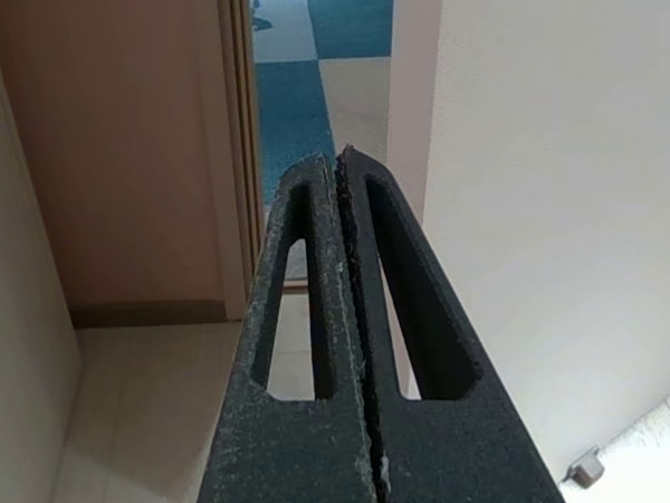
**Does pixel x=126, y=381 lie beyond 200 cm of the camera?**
No

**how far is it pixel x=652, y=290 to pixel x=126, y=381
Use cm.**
Around 72.7 cm

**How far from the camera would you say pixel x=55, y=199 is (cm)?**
Around 103.5 cm

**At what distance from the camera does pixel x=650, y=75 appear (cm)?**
Around 59.2 cm

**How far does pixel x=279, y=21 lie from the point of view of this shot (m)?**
Around 2.232 m

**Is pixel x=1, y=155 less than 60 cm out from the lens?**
No

